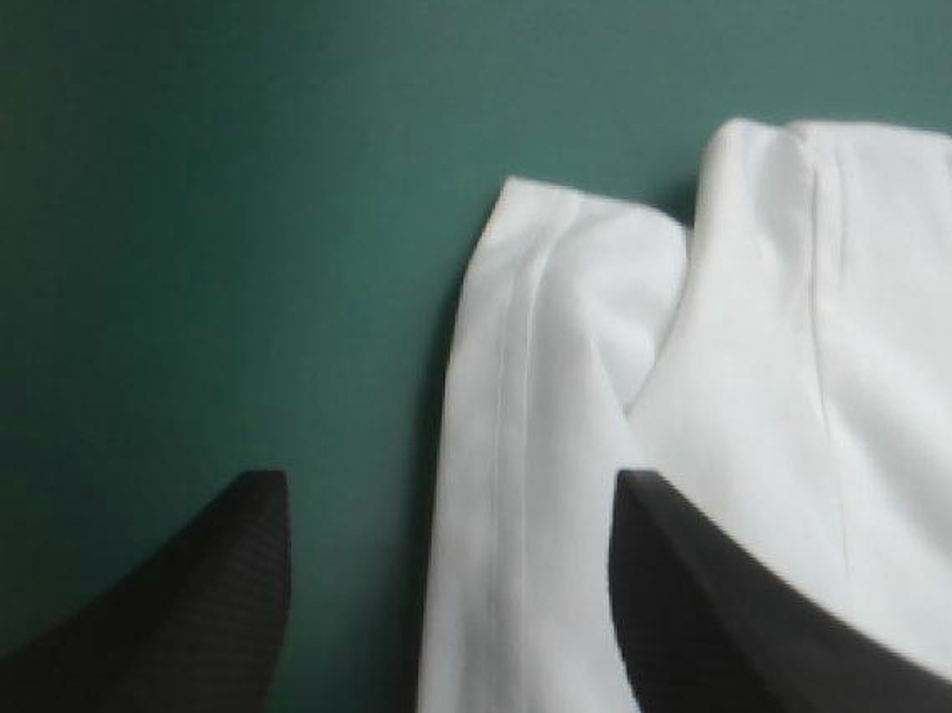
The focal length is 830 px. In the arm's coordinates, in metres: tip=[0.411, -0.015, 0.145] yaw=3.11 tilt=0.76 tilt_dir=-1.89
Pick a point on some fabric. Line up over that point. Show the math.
Fabric: pixel (783, 359)
Spot straight below the gripper: (373, 563)
Gap right in the image ≈ 0.115 m
Gap up in the image ≈ 0.054 m
Image right, in the arm's axes = (cos(yaw), sin(yaw)) = (cos(3.11), sin(3.11)) = (-1.000, 0.032)
Image up, in the arm's axes = (-sin(yaw), cos(yaw)) = (-0.032, -1.000)
Move = gap right × image right + gap up × image up = 0.115 × (-1.000, 0.032) + 0.054 × (-0.032, -1.000) = (-0.117, -0.050) m
Goal = tip + move = (0.411, -0.015) + (-0.117, -0.050) = (0.294, -0.065) m
Length of the move = √((-0.117)² + (-0.050)²) = 0.127 m
Lined up to begin with (within 0.02 m)? 0.127 ≥ 0.02, so no
